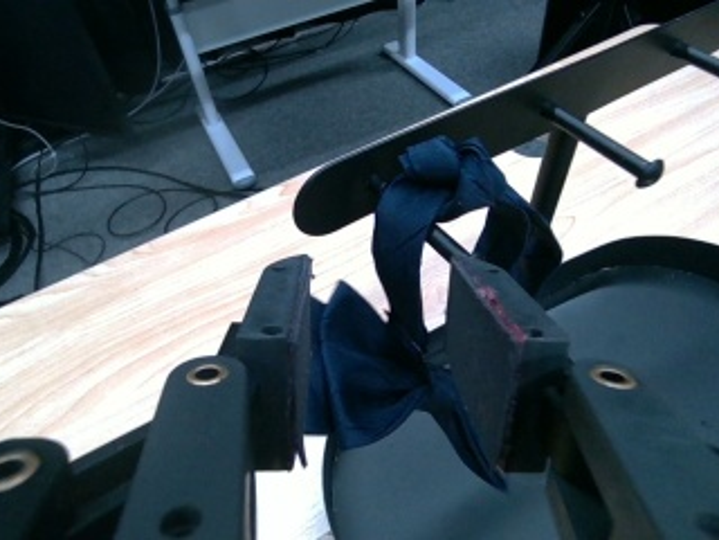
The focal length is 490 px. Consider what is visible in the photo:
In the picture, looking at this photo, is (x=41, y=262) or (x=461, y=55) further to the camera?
(x=461, y=55)

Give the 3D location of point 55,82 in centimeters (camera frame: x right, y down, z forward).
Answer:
(-89.1, -55.0, 136.1)

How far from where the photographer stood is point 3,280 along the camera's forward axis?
48.05 inches

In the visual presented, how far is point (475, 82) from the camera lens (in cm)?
170.2

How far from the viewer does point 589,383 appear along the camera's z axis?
0.07m

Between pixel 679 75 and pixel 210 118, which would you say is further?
pixel 210 118

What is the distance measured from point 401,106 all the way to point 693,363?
4.744 ft

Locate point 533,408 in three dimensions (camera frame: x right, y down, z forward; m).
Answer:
(0.027, 0.022, 0.078)

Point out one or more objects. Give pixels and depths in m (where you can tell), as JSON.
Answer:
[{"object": "oval tray", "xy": [711, 338], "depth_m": 0.307}, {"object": "navy bow tie", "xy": [367, 379]}, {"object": "black rack", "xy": [529, 95], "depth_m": 0.154}]

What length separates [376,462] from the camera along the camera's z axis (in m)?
0.27

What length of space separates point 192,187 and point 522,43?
4.369 ft

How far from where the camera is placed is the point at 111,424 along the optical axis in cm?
29.8

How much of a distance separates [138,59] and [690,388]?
1873 millimetres

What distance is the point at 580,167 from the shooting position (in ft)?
1.37

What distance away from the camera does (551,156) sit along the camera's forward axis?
203 millimetres

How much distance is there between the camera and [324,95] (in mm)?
1691

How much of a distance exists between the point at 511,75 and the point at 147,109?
1.30 metres
